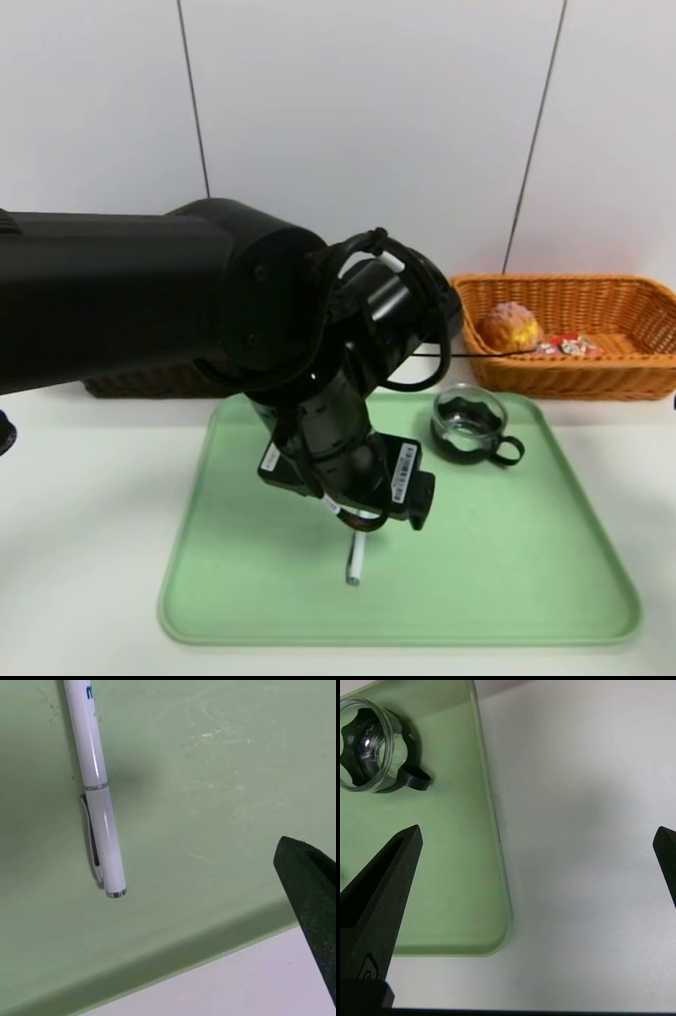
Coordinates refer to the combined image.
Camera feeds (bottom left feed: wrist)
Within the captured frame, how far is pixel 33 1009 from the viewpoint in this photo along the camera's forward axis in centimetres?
19.2

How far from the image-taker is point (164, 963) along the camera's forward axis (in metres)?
0.201

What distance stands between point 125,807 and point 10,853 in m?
0.050

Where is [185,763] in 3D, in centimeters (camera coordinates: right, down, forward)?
(0.6, -3.3, 17.7)

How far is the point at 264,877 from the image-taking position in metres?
0.205

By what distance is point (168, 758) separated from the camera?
0.174 meters

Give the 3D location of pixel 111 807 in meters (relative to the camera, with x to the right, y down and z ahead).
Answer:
(-0.022, -0.015, 0.169)

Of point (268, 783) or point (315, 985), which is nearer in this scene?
point (268, 783)

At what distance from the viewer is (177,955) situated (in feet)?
0.664

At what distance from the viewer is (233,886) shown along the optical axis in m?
0.202

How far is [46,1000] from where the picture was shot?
19.3 centimetres

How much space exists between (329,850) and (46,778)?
0.128 meters

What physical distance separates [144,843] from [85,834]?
0.025 meters

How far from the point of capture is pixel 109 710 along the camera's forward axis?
161 mm

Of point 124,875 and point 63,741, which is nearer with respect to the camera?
point 63,741

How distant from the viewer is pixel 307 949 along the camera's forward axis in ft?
0.749

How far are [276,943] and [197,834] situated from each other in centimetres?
7.3

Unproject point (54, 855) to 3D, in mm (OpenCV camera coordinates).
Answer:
(-46, 3, 173)

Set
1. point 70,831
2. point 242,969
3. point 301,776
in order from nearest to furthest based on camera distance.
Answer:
1. point 70,831
2. point 301,776
3. point 242,969

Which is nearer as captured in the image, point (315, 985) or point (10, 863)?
point (10, 863)

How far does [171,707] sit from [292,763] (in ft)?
0.183

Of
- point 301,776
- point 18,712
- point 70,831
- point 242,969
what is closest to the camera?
point 18,712

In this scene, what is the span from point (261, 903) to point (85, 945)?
0.268ft
